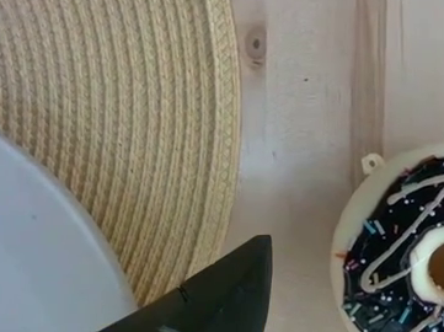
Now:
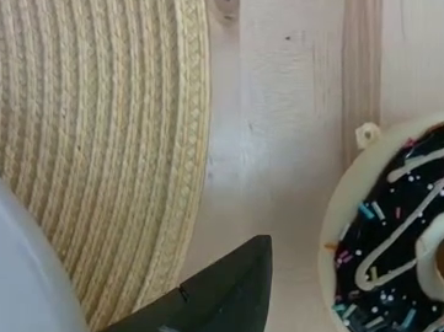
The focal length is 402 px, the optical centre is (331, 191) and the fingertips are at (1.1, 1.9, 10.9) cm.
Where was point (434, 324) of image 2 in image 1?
[425, 321]
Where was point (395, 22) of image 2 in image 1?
[396, 66]
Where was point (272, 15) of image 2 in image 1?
[293, 61]
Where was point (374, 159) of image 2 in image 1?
[376, 184]
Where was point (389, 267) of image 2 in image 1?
[388, 273]
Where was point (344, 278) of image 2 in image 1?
[352, 282]
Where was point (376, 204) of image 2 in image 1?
[378, 222]
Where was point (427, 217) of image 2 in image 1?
[419, 233]
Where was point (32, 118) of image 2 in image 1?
[94, 146]
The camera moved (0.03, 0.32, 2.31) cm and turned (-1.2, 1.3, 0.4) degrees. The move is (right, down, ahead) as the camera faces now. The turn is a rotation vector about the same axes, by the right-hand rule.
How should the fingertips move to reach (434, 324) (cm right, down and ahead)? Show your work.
Match in image 1: (425, 321)
Lens distortion: small
Without the rotation = (425, 321) rotated by (1.2, -1.3, -0.4) degrees = (416, 311)
Parallax in x = 416 − 434 = -18 px
Pixels from centre = 416 − 331 = 85 px
Depth = (focal length × move right − pixels from centre × move ahead) / parallax = (402 × 0.03 − 85 × 2.31) / (-18) = (12.06 − 196.35) / (-18) = -184.29 / (-18) = 10.2 cm
Right of the camera = (x − centre x) × depth / focal length = (434 − 331) × 10.2 / 402 = 2.6 cm
Down from the camera = (y − centre y) × depth / focal length = (324 − 191) × 10.2 / 402 = 3.4 cm
Offset = (right, down, depth) − fingertips = (2.6, 3.4, 10.2) − (1.1, 1.9, 10.9) = (1.5, 1.5, -0.7) cm
Between the fingers? maybe
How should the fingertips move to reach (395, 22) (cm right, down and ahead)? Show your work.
Match in image 1: (396, 66)
Lens distortion: small
Without the rotation = (396, 66) rotated by (1.2, -1.3, -0.4) degrees = (386, 57)
Parallax in y = 57 − 22 = 35 px
Pixels from centre = 57 − 191 = -134 px
Depth = (focal length × move down − pixels from centre × move ahead) / parallax = (402 × 0.32 − (-134) × 2.31) / 35 = (128.64 − (-309.54)) / 35 = 438.18 / 35 = 12.5 cm
Right of the camera = (x − centre x) × depth / focal length = (395 − 331) × 12.5 / 402 = 2.0 cm
Down from the camera = (y − centre y) × depth / focal length = (22 − 191) × 12.5 / 402 = -5.3 cm
Offset = (right, down, depth) − fingertips = (2.0, -5.3, 12.5) − (1.1, 1.9, 10.9) = (0.9, -7.2, 1.6) cm
Between the fingers? no
